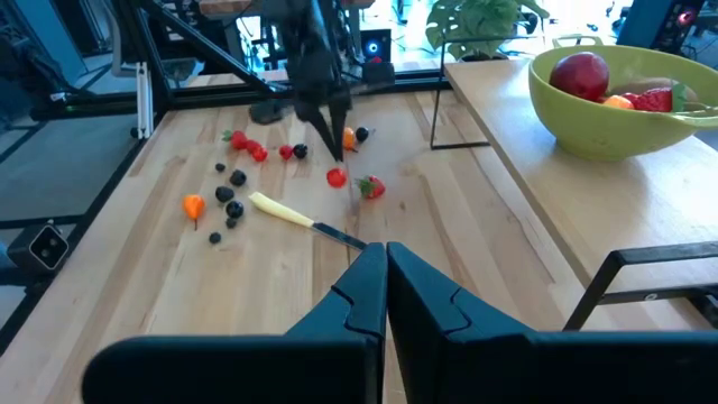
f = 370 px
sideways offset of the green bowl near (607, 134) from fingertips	18.5 cm right
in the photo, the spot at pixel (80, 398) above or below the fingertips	below
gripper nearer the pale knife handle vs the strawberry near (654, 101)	the strawberry
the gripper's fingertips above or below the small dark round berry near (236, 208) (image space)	below
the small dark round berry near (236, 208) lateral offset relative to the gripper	17.5 cm left
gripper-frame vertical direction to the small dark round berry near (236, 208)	down
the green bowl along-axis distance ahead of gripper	18.5 cm
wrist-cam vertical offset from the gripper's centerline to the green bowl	0.5 cm up
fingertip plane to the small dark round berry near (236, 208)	36.9 cm
